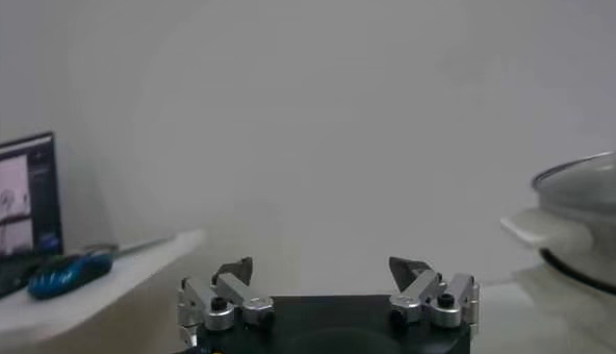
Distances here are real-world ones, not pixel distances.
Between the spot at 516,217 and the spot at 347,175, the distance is 33.9 centimetres.
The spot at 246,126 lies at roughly 66.1 centimetres from the camera.
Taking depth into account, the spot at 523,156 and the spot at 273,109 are 44.8 centimetres apart.
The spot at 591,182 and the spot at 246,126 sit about 52.6 centimetres from each other.
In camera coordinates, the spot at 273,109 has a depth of 65.0 centimetres.
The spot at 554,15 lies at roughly 56.4 centimetres from the camera.
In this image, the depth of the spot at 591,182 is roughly 38.8 centimetres.
